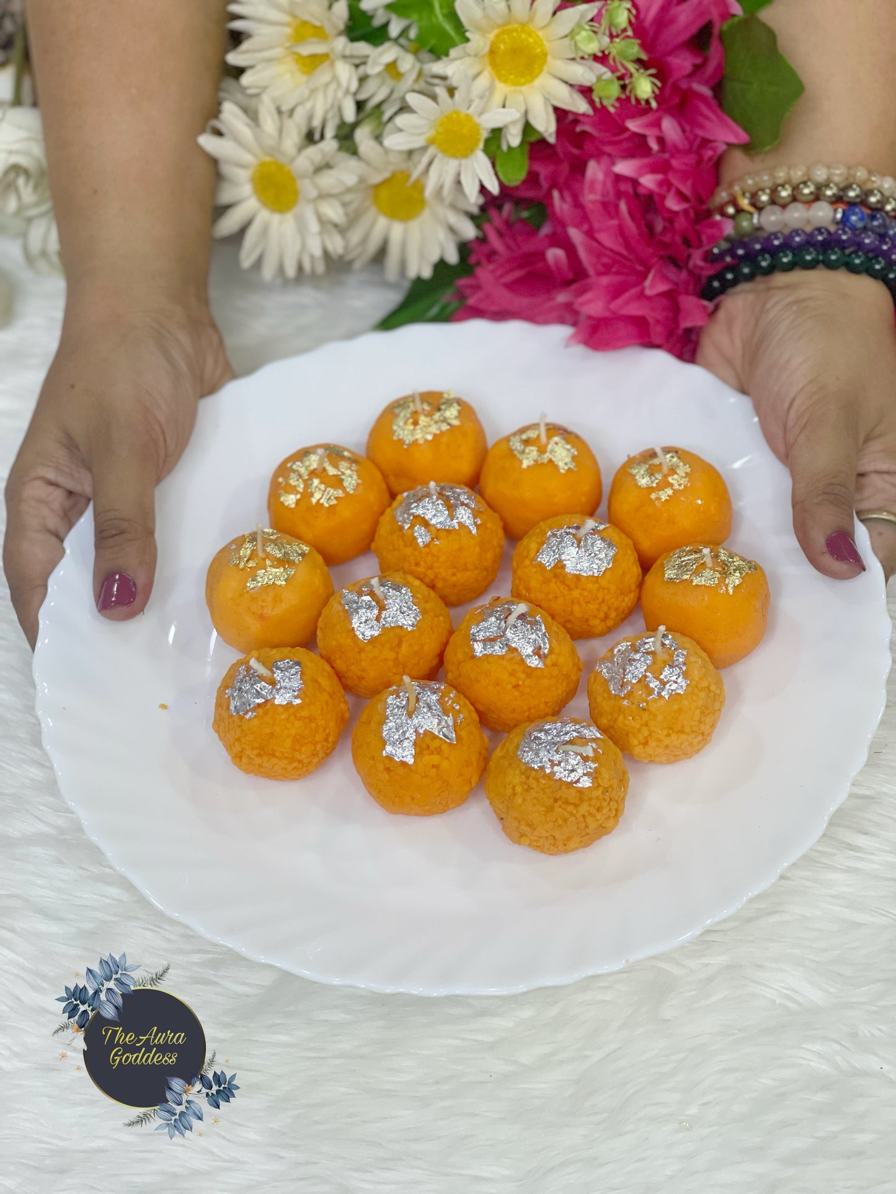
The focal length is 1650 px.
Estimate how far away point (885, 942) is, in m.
0.491
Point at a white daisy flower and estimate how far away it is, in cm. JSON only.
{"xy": [278, 189], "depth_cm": 59.0}
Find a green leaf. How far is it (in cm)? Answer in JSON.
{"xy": [756, 81], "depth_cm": 55.9}
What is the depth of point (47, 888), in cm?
50.6
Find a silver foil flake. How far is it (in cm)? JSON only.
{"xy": [639, 664], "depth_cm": 47.1}
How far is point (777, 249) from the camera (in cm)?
56.6
